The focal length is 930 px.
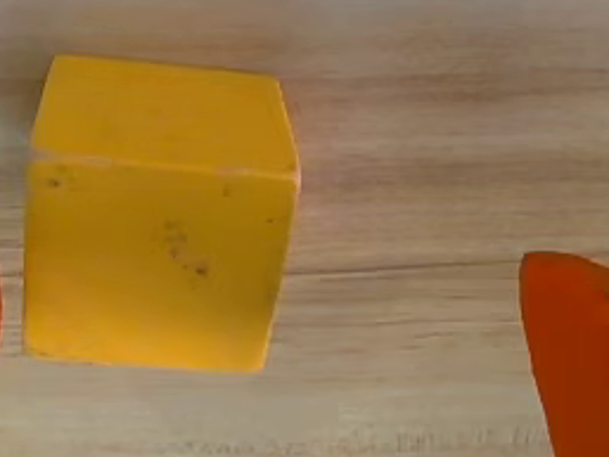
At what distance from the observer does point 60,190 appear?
5.21 inches

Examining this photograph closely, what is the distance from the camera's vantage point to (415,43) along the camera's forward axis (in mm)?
170

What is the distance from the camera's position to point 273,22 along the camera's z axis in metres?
0.17

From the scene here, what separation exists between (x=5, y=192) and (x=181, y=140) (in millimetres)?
54

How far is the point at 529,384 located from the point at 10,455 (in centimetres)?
12.3

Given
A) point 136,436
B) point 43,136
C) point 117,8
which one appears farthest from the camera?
point 136,436

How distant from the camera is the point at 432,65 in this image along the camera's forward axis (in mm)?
173

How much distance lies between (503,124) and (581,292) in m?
0.06

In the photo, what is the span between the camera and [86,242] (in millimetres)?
138

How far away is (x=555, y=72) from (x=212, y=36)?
0.06m

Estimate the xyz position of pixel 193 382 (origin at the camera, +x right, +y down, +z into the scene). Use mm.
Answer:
(-25, 35, 209)

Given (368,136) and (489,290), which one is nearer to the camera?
(368,136)

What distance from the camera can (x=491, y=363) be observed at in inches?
8.48

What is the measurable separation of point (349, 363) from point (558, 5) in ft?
0.29

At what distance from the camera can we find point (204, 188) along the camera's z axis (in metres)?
0.14

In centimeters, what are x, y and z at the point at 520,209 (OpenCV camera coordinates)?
(4.3, -0.4, 19.3)

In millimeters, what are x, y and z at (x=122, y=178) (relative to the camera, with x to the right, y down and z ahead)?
(-26, -7, 133)

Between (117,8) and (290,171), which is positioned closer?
(290,171)

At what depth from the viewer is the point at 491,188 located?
7.44 inches

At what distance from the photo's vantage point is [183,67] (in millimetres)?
167

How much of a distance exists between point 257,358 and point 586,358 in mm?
52

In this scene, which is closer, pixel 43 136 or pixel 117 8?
pixel 43 136

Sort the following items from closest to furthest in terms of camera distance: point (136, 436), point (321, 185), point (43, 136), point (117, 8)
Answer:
point (43, 136), point (117, 8), point (321, 185), point (136, 436)
